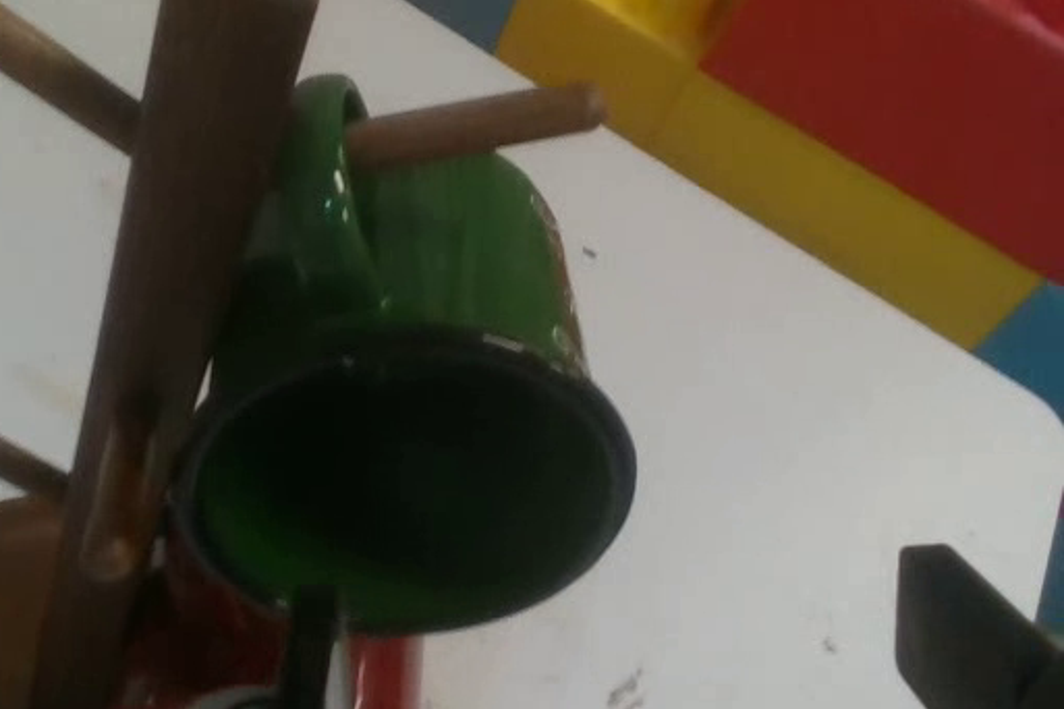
Tell me how wide the green mug is. (in metres)
0.080
